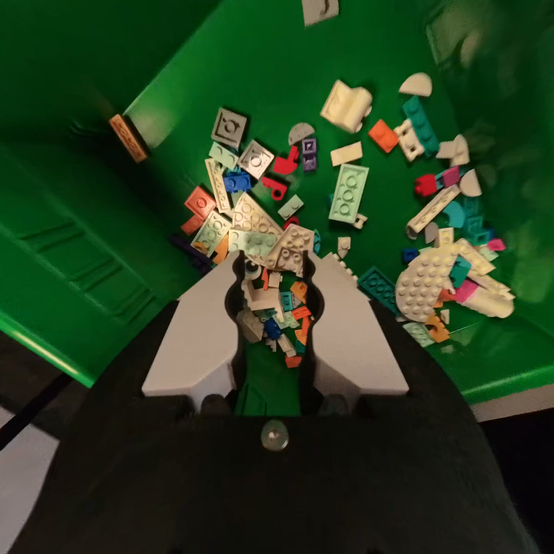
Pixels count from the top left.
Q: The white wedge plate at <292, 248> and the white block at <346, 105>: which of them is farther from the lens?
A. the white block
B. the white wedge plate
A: B
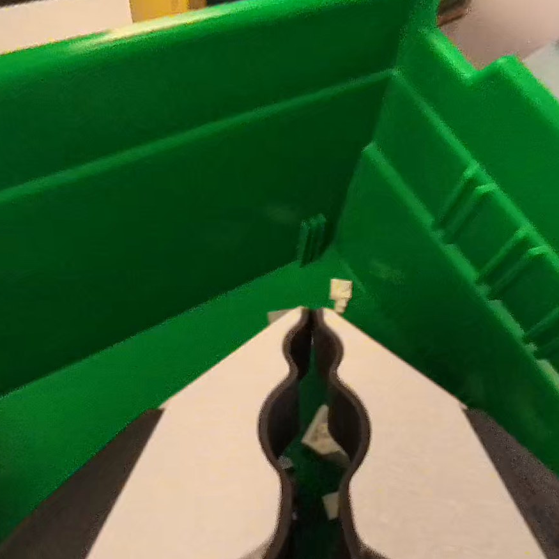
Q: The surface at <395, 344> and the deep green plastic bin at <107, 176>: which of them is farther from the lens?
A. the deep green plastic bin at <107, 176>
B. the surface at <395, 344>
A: B
